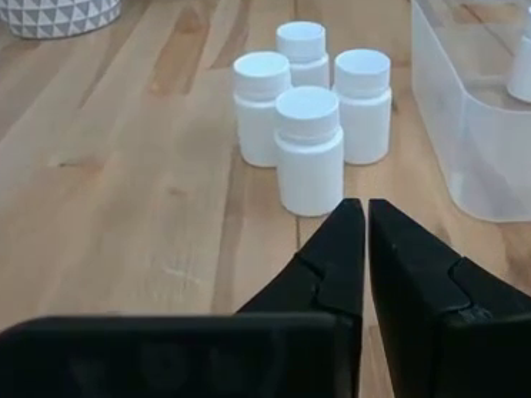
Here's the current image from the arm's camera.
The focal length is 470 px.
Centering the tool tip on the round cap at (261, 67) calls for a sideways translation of 2 inches to the left.
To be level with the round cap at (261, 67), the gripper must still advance 8 inches.
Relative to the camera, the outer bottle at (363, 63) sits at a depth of 12 inches.
